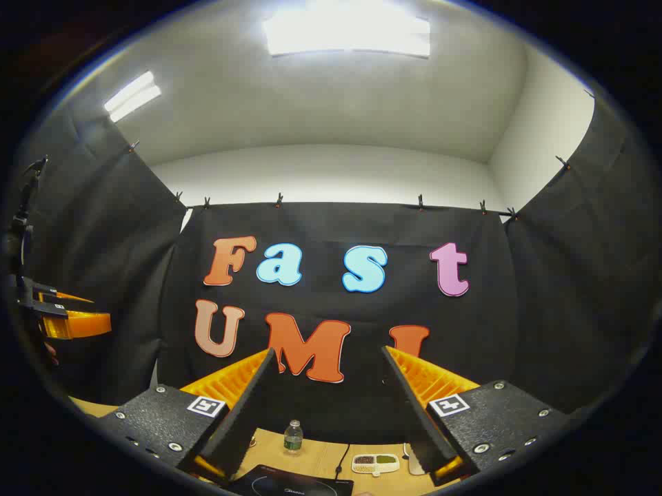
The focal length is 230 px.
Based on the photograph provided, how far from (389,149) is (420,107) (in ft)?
2.352

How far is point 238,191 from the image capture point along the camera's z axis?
2.030 m

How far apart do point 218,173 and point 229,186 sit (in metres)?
0.349

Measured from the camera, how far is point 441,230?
90.1cm

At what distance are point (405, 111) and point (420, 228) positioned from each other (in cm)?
166.4

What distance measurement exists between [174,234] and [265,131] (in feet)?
5.808

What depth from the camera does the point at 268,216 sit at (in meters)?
1.057

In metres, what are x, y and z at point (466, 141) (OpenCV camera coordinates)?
(1.538, -1.388, 1.866)

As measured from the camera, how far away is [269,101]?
165.0cm

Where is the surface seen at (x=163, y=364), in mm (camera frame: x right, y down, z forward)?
(-812, 627, 673)

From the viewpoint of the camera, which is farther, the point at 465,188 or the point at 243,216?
the point at 465,188

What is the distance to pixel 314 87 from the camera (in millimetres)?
1501

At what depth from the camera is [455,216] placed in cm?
93.4

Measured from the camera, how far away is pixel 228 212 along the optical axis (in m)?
1.116

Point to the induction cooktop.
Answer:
(289,484)

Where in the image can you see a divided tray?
[376, 463]

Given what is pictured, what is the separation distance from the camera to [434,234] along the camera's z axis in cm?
89.4

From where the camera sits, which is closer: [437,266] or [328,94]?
[437,266]

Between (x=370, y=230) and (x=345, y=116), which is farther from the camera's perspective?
(x=345, y=116)
